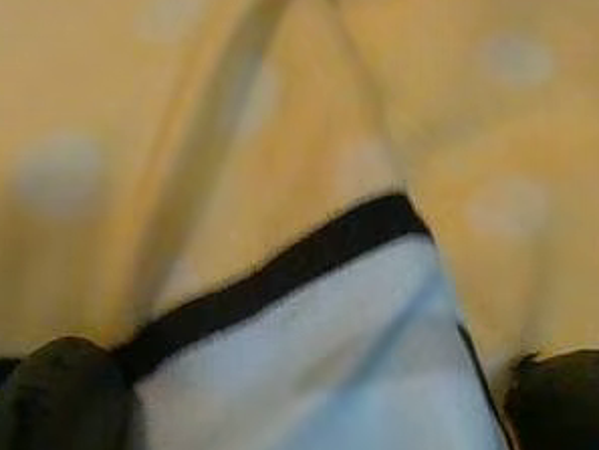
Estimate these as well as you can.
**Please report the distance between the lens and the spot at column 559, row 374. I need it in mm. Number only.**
89

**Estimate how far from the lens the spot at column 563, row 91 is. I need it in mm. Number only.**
116

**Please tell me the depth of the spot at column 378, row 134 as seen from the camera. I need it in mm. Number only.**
107

